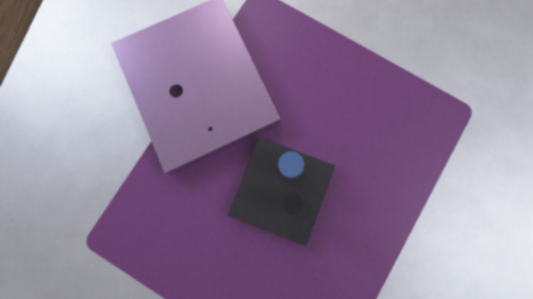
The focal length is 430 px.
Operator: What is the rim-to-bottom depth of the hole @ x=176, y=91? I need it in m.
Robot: 0.017 m
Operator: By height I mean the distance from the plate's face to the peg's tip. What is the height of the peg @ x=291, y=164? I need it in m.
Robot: 0.045 m
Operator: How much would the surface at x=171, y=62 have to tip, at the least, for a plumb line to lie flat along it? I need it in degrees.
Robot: 90°
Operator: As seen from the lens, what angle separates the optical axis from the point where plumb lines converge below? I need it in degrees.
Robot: 8°
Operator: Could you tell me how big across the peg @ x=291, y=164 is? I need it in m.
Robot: 0.021 m
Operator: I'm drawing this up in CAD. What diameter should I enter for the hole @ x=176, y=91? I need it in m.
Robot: 0.013 m
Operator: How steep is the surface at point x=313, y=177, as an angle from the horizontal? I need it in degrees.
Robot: 0°
